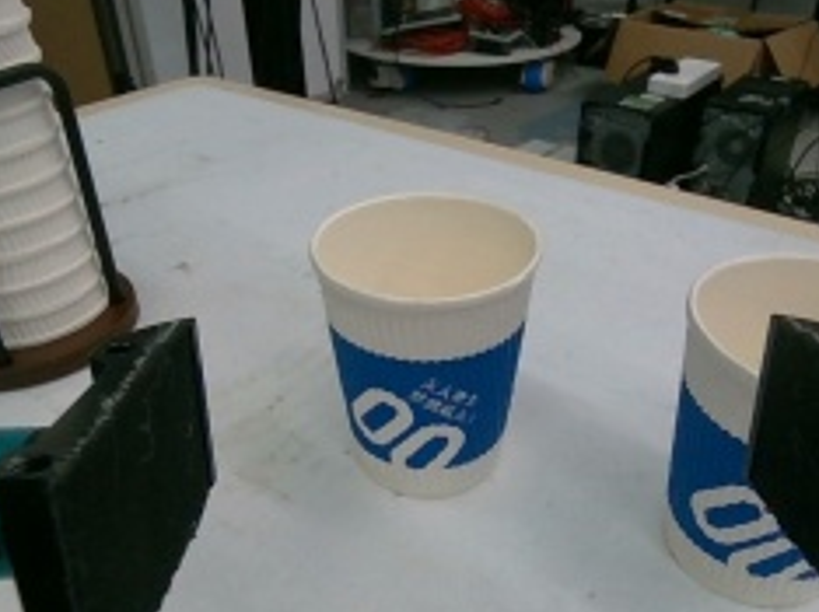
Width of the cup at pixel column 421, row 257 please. 6.1 centimetres
